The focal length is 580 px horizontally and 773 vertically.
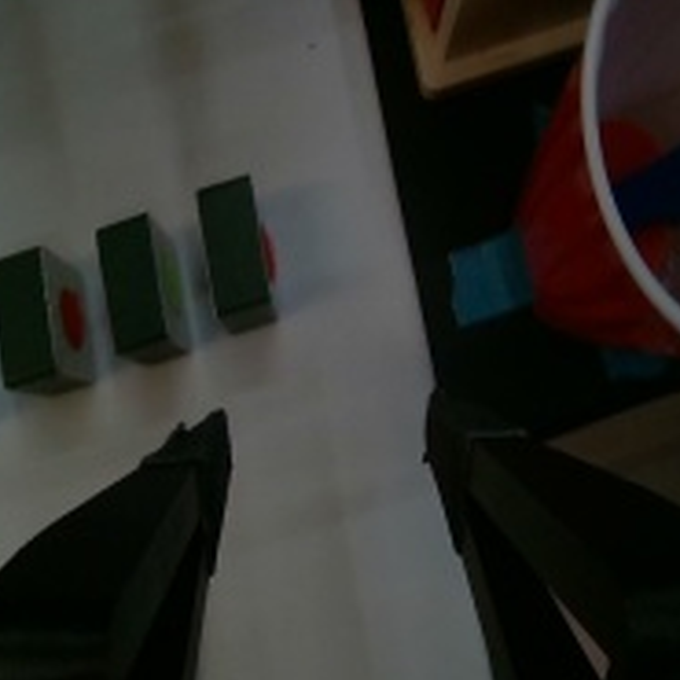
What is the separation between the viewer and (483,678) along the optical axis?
0.738 ft

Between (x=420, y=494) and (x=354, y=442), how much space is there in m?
0.03

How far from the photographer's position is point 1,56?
252 mm

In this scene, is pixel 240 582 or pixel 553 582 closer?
pixel 553 582

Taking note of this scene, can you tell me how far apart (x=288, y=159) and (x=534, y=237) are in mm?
104

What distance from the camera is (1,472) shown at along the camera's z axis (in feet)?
0.76

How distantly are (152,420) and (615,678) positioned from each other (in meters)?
0.20

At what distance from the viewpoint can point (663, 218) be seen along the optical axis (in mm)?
189

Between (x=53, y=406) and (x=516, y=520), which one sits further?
(x=53, y=406)

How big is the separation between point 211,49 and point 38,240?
0.324 ft

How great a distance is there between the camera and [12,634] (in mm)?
67

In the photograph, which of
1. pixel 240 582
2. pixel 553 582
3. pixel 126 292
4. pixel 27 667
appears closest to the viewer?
pixel 27 667

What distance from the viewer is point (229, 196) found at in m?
0.21

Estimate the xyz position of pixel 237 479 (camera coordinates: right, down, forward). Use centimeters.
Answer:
(-4.2, 4.3, 23.2)

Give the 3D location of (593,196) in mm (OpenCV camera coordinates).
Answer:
(63, -27, 147)

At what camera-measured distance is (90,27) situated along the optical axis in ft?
0.84

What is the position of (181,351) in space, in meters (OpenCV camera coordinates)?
(-0.064, 0.003, 0.230)

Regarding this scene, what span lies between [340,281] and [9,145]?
155 millimetres

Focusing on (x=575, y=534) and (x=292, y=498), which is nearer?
(x=575, y=534)

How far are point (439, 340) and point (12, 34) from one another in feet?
0.71

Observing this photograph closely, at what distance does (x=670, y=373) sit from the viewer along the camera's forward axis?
0.24 m

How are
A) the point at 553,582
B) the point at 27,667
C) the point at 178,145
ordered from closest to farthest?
the point at 27,667 < the point at 553,582 < the point at 178,145

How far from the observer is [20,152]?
0.25 metres
